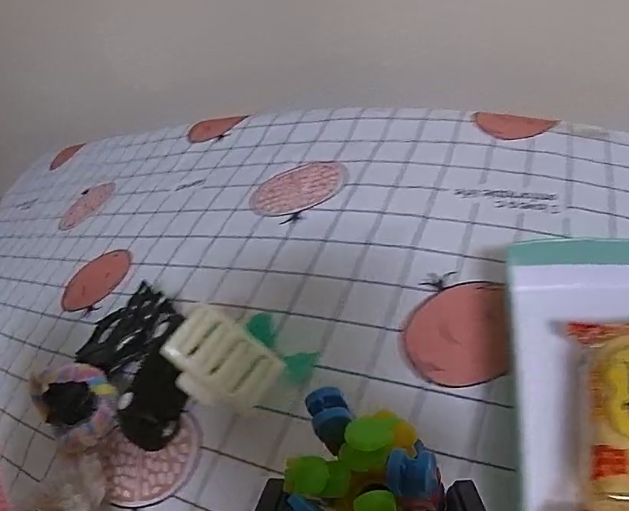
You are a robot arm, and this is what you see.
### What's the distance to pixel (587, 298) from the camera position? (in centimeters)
Pixel (587, 298) is at a depth of 20.8 centimeters.

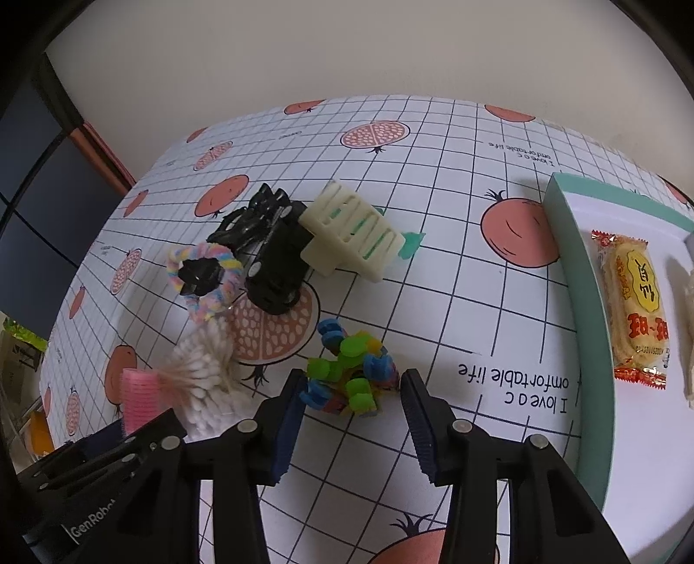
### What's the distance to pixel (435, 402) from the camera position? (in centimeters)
Pixel (435, 402) is at a depth of 8.8 centimeters.

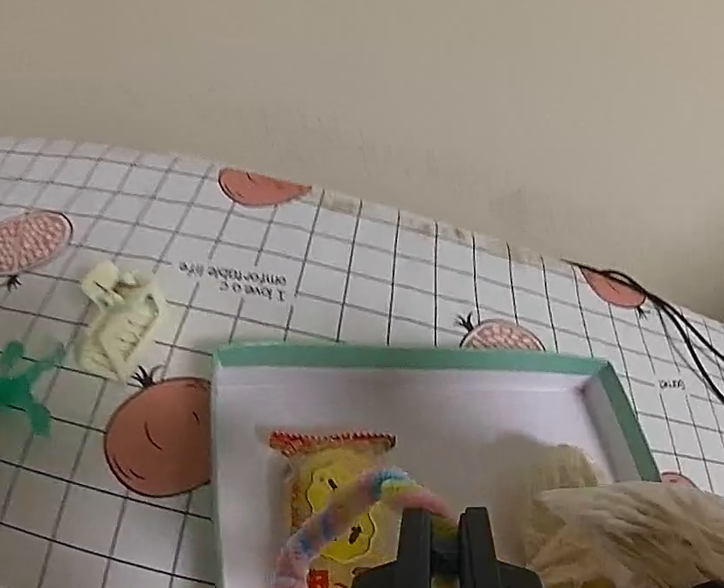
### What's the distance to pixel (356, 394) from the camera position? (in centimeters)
Pixel (356, 394) is at a depth of 27.0 centimeters.

